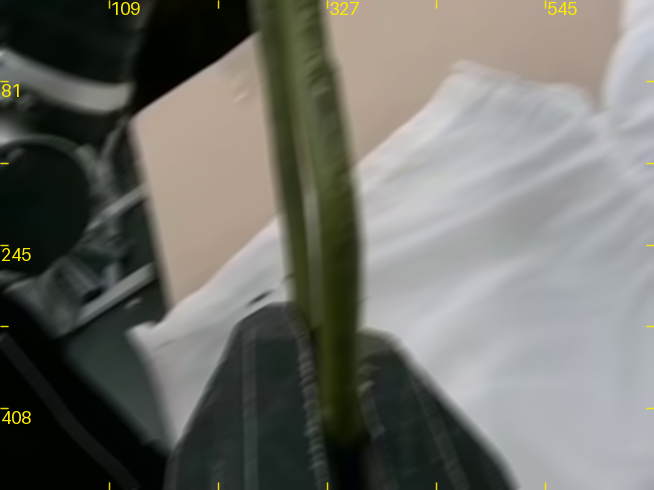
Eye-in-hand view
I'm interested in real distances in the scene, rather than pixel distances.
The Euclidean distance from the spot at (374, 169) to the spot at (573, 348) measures 18 cm.
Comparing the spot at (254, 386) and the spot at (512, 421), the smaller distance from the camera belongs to the spot at (254, 386).
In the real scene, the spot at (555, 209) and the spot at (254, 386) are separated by 28 cm, point to point.
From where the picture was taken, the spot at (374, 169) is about 42 cm away.
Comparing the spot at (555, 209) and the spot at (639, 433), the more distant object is the spot at (555, 209).
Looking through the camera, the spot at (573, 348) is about 28 cm away.
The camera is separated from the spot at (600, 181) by 32 cm.
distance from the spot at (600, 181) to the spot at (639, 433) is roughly 13 cm
